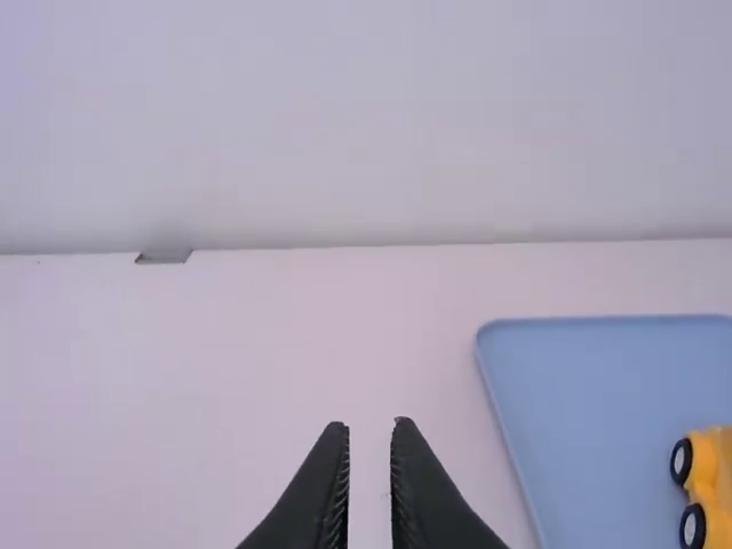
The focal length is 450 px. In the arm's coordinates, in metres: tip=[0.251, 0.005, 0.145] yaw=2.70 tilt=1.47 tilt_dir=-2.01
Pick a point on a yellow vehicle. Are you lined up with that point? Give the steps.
Yellow vehicle: at (702, 454)
Going straight down, the gripper lands: below the picture
Offset right in the picture ≈ 0.193 m
Offset up in the picture ≈ 0.107 m
Picture right, in the arm's axes = (cos(yaw), sin(yaw)) = (cos(2.70), sin(2.70)) = (-0.904, 0.427)
Picture up, in the arm's axes = (-sin(yaw), cos(yaw)) = (-0.427, -0.904)
Move = offset right · picture right + offset up · picture up = 0.193 · (-0.904, 0.427) + 0.107 · (-0.427, -0.904) = (-0.220, -0.014) m
Target = tip + move = (0.251, 0.005) + (-0.220, -0.014) = (0.031, -0.009) m
Length of the move = √((-0.220)² + (-0.014)²) = 0.220 m
Lined up (within 0.02 m)? 0.220 ≥ 0.02, so no
